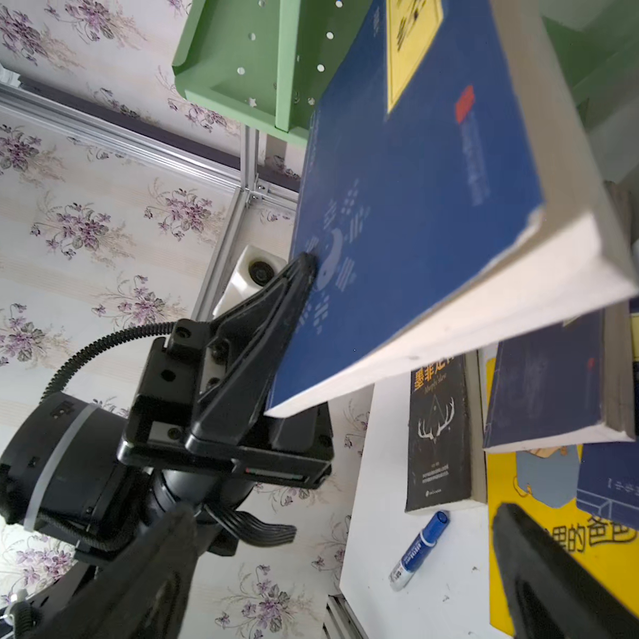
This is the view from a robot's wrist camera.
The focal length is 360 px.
In a depth map from this camera where larger values mean farther, would the yellow label at x=403, y=54 have a smaller value than the blue marker pen at x=424, y=542?

yes

Is 'go right' good advice for getting the gripper to the blue marker pen at x=424, y=542, judging by the camera view?

yes

Which of the gripper's sides, left or right, faces the blue marker pen at x=424, y=542 from the wrist camera's view?

right

